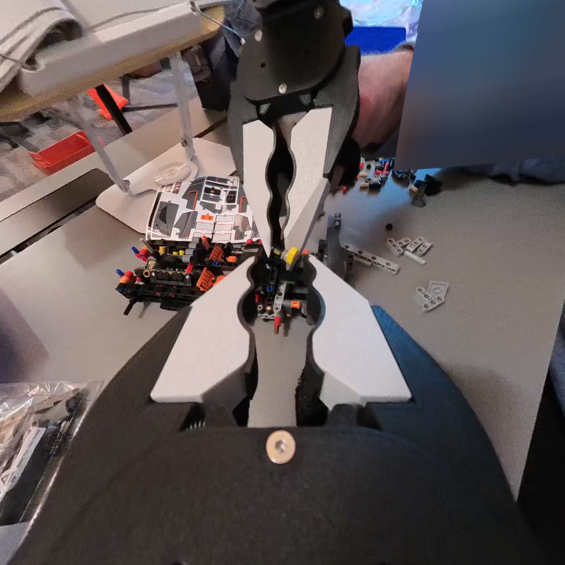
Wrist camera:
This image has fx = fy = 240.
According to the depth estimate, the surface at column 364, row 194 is 329 millimetres from the camera.
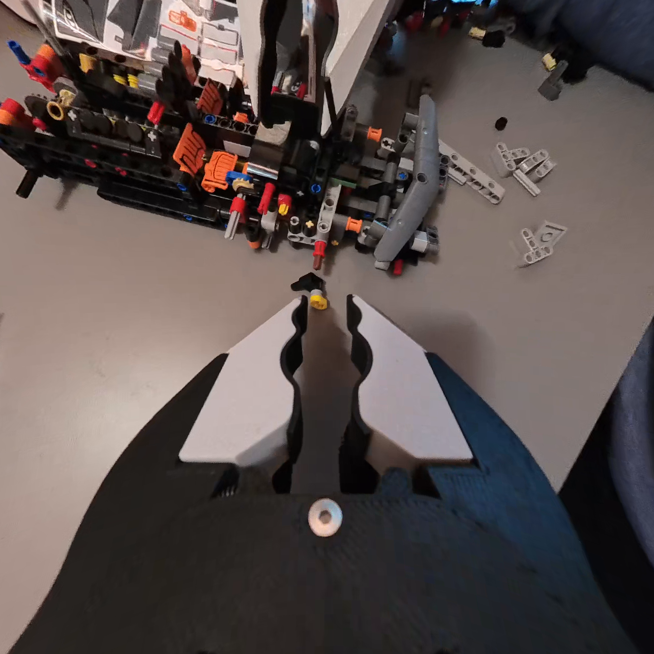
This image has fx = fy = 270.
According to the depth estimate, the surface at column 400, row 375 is 85 millimetres from the camera.
